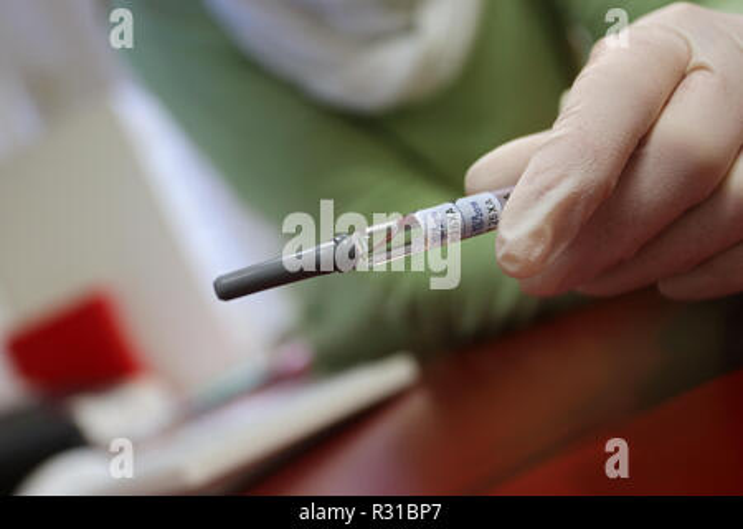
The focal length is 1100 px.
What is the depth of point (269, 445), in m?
0.40
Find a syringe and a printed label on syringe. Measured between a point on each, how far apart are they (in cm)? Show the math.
Syringe: pixel (373, 243), depth ~ 28.0 cm
Printed label on syringe: pixel (461, 219), depth ~ 27.0 cm
Offset across the image ~ 2.2 cm
Depth offset = 28.0 - 27.0 = 1.0 cm
Distance = sqrt(offset across the image**2 + depth offset**2) = sqrt(2.2**2 + 1.0**2) = 2.4 cm
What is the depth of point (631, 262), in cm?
30.3
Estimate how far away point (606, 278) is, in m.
0.31
